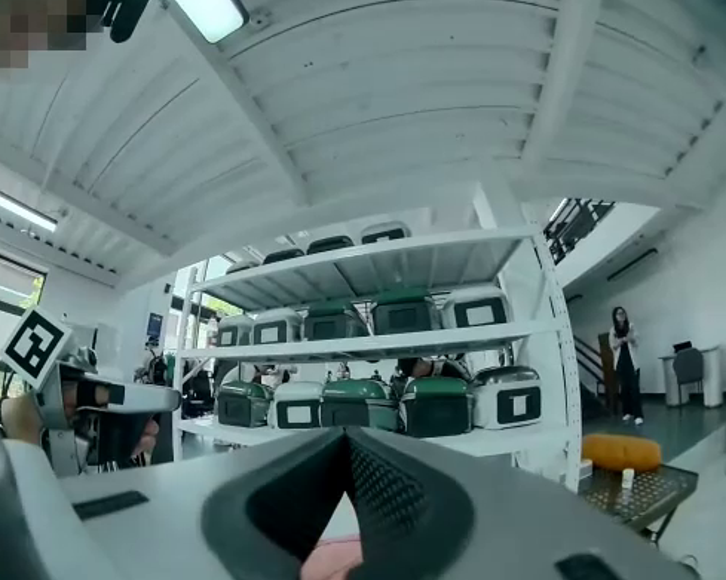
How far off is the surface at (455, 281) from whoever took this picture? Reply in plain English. Maybe 1.40 metres.
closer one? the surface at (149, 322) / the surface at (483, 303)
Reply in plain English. The surface at (483, 303) is in front.
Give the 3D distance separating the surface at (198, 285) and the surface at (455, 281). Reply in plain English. Just about 1.65 metres.
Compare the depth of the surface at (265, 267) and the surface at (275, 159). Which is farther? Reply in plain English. It would be the surface at (275, 159).
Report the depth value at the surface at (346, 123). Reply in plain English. Depth: 1.42 metres.
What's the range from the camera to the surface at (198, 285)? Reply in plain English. The camera is 1.24 metres from the surface at (198, 285).
